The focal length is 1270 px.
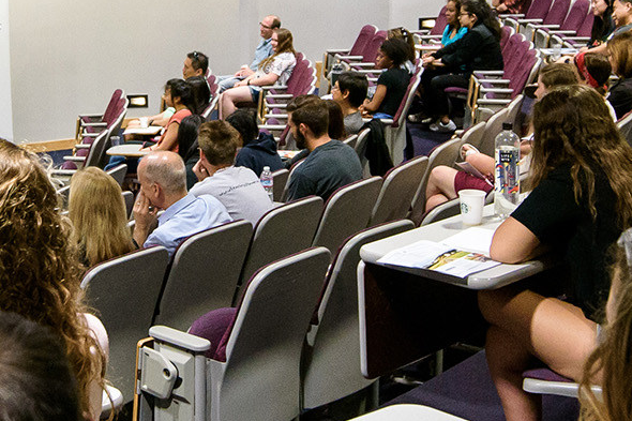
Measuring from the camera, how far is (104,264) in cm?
433

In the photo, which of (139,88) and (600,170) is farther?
(139,88)

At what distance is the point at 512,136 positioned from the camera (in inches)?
221

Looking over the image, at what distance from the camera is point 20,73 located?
13.2 meters

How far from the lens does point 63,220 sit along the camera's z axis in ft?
8.44

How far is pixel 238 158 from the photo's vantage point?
6.84 m

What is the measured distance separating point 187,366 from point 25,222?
137 cm

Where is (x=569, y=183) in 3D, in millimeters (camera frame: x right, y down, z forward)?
(768, -80, 3906)

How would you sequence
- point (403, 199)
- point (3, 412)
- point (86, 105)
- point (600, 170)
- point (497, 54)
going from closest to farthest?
point (3, 412) → point (600, 170) → point (403, 199) → point (497, 54) → point (86, 105)

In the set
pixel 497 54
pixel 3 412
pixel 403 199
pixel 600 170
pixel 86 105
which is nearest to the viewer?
pixel 3 412

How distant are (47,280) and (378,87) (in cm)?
774

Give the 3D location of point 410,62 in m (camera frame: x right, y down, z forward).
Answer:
(0.78, -1.23, 10.68)

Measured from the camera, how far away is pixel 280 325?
4008 mm

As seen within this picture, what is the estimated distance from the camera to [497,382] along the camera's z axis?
430 cm

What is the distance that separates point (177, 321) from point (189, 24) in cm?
970

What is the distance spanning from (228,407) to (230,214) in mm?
1698

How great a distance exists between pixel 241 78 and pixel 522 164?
6.98 m

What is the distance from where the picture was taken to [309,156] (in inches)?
250

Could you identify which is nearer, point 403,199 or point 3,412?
point 3,412

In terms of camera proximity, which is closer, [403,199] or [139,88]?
[403,199]

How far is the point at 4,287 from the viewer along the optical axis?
2432 millimetres

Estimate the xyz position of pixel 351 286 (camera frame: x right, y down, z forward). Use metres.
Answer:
(0.12, 0.26, 4.37)

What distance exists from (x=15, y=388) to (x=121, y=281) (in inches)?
127
